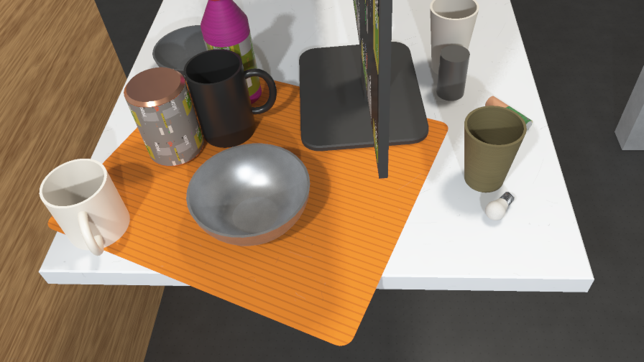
From where the camera stands, is the surface at (631, 164) or the monitor at pixel (345, 92) closer?

the monitor at pixel (345, 92)

camera to the cup at pixel (451, 28) distance pls
[centimetres]

approximately 74.9 cm

Say how far the cup at pixel (451, 28) is from the mug at pixel (90, 212). [centimetres]

approximately 50.6 cm

depth from camera for the mug at pixel (90, 212)
[centimetres]

approximately 61.1 cm

What's the z-distance of the surface at (211, 143) from the camera in centimetres?

approximately 75.4 cm

What's the distance from my viewpoint to the surface at (70, 221) in centimetres?

approximately 61.3 cm

What depth does the camera see the surface at (336, 133) at in centimetres?

approximately 74.0 cm

